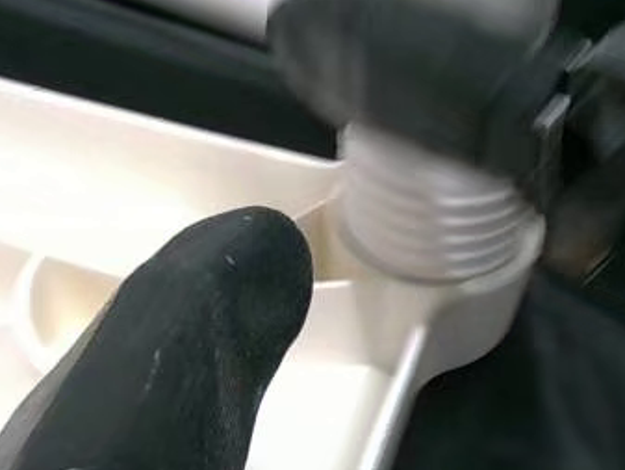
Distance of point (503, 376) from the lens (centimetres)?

22.9 centimetres

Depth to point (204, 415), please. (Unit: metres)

0.070 metres

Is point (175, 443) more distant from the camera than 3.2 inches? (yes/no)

no

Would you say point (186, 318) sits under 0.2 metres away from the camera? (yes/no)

yes

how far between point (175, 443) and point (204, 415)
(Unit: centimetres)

0.6 centimetres

